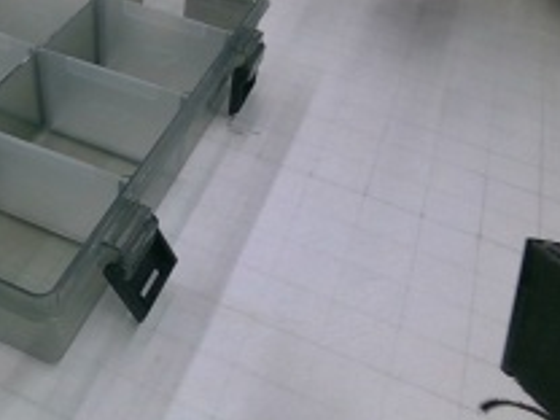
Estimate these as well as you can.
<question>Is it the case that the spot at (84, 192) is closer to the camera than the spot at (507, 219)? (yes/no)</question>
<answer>yes</answer>
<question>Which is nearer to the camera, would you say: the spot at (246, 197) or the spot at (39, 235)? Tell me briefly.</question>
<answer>The spot at (39, 235) is closer.</answer>
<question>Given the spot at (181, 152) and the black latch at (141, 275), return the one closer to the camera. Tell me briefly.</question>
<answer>Should be the black latch at (141, 275).</answer>
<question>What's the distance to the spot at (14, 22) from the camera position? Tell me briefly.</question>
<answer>It's about 10 inches away.</answer>
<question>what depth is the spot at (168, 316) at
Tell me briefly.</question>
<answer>Maybe 8 inches.</answer>
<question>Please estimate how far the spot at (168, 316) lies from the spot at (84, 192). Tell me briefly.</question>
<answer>My estimate is 2 inches.</answer>
